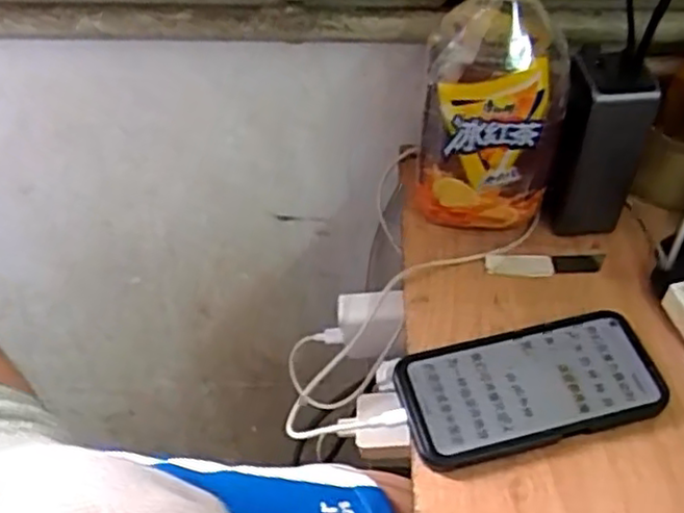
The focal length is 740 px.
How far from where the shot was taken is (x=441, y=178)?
533mm

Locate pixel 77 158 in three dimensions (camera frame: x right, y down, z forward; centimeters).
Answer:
(-23.8, -8.8, 69.7)

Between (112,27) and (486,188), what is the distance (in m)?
0.293

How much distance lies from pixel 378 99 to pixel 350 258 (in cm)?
20.8

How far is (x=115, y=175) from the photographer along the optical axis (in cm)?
71.3

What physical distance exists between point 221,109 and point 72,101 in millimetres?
123

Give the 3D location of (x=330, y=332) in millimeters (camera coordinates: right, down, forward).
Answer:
(-9, 63, 614)

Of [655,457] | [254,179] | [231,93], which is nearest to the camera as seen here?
[655,457]

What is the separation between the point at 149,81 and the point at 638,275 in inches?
16.13

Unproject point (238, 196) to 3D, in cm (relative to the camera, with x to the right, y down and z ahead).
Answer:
(-9.7, -5.7, 72.1)

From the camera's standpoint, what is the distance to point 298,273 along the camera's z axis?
79.1 cm

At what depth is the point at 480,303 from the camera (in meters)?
0.515

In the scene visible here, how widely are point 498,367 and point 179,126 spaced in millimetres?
355

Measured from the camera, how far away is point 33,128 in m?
0.667

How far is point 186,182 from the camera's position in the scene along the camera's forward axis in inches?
28.15

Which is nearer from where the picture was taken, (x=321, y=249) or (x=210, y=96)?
(x=210, y=96)

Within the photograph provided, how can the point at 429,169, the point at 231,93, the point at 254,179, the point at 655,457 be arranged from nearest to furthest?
the point at 655,457 → the point at 429,169 → the point at 231,93 → the point at 254,179

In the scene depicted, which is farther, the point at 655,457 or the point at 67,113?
the point at 67,113

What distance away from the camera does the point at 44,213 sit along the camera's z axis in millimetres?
745

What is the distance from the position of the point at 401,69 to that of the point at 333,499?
0.328m

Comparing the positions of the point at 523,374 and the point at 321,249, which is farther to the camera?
the point at 321,249

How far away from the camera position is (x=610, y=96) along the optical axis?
0.483 metres

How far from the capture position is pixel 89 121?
661mm
